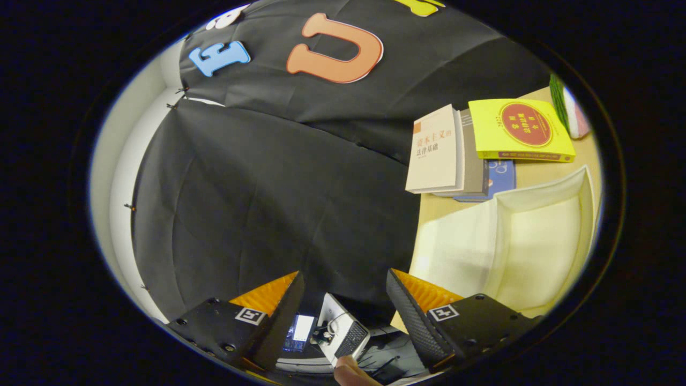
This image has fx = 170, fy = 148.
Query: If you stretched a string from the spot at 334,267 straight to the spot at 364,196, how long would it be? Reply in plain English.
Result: The distance from the spot at 334,267 to the spot at 364,196 is 44.0cm.
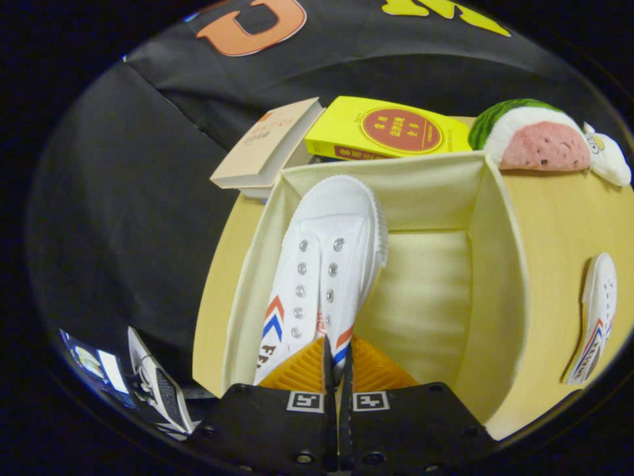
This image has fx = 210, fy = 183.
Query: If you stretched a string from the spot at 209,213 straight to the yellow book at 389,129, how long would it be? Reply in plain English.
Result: The distance from the spot at 209,213 to the yellow book at 389,129 is 69.1cm.
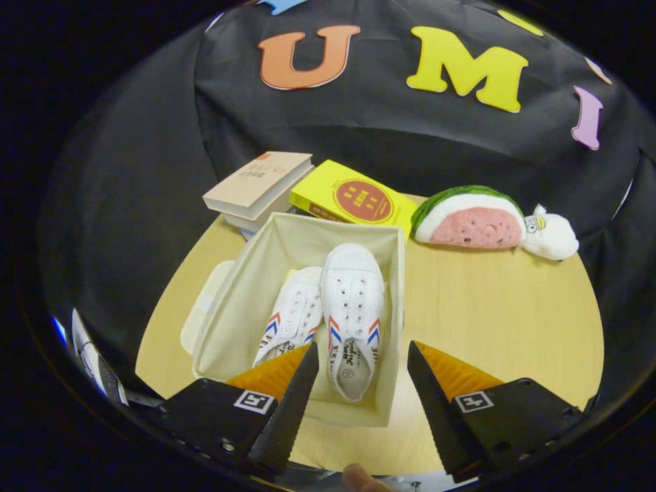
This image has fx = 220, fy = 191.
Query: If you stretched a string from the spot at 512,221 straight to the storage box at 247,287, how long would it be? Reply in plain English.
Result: The distance from the spot at 512,221 to the storage box at 247,287 is 50.9cm.
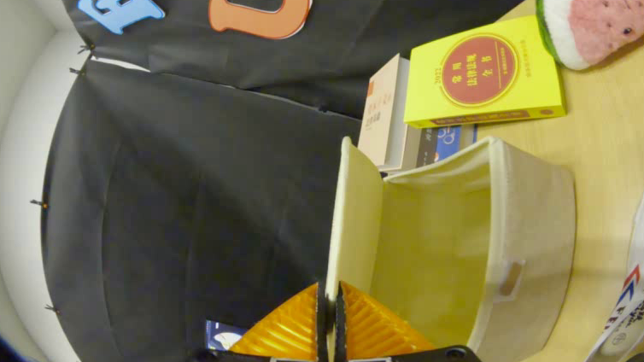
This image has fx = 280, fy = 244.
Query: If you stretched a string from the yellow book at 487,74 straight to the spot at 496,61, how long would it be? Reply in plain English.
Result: The distance from the yellow book at 487,74 to the spot at 496,61 is 3.0cm.
